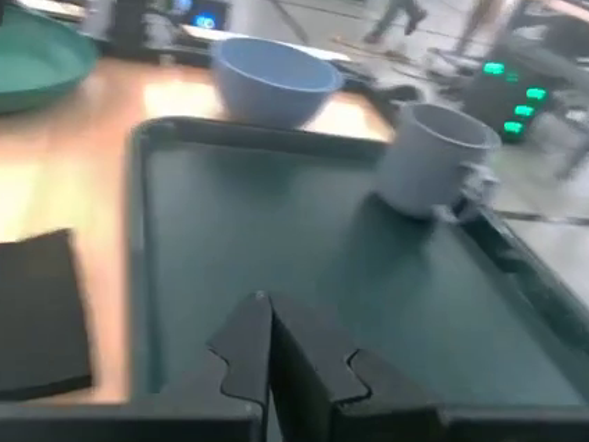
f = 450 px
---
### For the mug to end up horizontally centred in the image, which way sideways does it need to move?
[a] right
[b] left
[b]

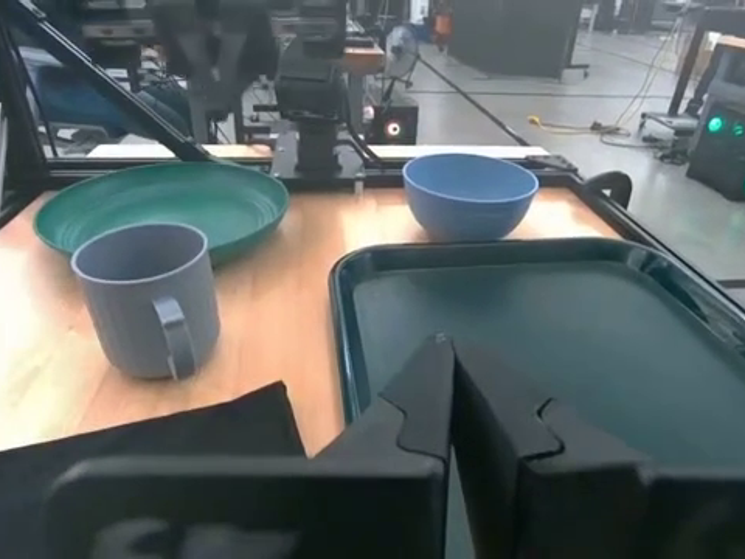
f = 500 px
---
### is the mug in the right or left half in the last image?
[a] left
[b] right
[a]

